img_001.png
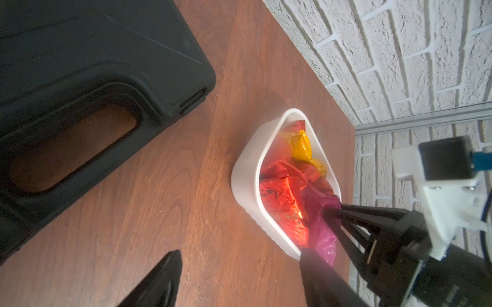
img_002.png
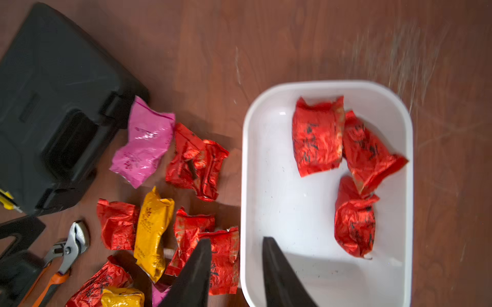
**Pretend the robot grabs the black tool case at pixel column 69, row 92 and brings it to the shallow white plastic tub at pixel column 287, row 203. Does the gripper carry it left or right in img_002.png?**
Right

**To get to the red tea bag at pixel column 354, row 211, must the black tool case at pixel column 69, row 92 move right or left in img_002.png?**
Right

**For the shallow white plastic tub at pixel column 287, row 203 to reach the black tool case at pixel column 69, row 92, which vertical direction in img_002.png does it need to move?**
Up

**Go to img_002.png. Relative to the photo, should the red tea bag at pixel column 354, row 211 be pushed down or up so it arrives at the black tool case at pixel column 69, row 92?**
Up

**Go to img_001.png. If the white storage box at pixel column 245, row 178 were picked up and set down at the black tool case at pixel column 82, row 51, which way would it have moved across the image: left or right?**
Left

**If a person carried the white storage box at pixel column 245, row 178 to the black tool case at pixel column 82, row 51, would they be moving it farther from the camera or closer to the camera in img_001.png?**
Closer

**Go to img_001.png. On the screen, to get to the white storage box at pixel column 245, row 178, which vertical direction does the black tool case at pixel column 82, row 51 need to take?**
Down

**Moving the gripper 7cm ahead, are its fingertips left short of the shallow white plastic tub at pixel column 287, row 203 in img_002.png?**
Yes

